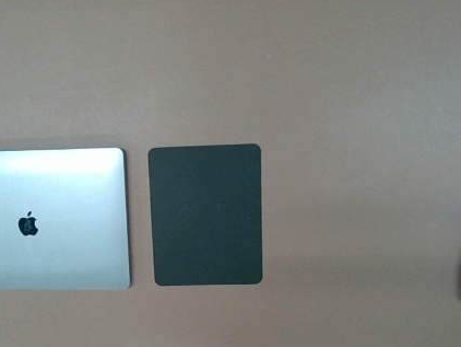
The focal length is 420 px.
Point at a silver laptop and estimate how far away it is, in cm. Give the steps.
Pixel: (28, 218)
Edges: (24, 151), (28, 288)
Size in pixels = sqrt((28 - 24)^2 + (288 - 151)^2) = 137 px
True size: about 20.8 cm
Depth = focal length * true size / size in pixels = 420 * 20.8 / 137 = 63.8 cm
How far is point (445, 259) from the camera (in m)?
0.627
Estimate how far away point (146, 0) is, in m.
0.584
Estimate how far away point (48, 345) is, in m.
0.675
